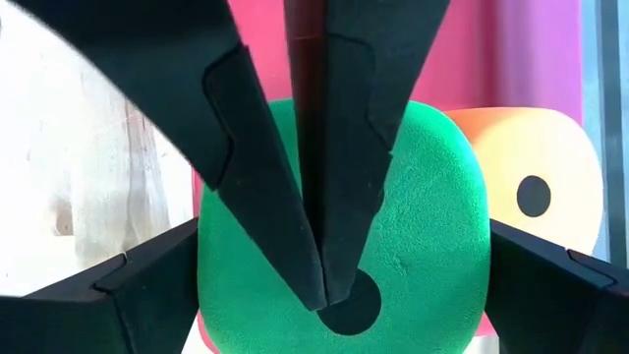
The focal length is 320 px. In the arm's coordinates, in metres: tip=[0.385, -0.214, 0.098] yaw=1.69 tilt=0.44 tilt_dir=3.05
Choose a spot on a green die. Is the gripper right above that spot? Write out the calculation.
Green die: pixel (431, 216)
Going straight down, the gripper lands at: (344, 230)
Offset right in the image ≈ 0.015 m
Offset up in the image ≈ 0.006 m
Image right, in the arm's axes = (cos(yaw), sin(yaw)) = (cos(1.69), sin(1.69)) = (-0.119, 0.993)
Image up, in the arm's axes = (-sin(yaw), cos(yaw)) = (-0.993, -0.119)
Move = offset right × image right + offset up × image up = 0.015 × (-0.119, 0.993) + 0.006 × (-0.993, -0.119) = (-0.008, 0.014) m
Target = tip + move = (0.385, -0.214) + (-0.008, 0.014) = (0.377, -0.200) m
Distance to move = √((-0.008)² + 0.014²) = 0.016 m
Lined up (within 0.02 m)? 0.016 < 0.02, so yes
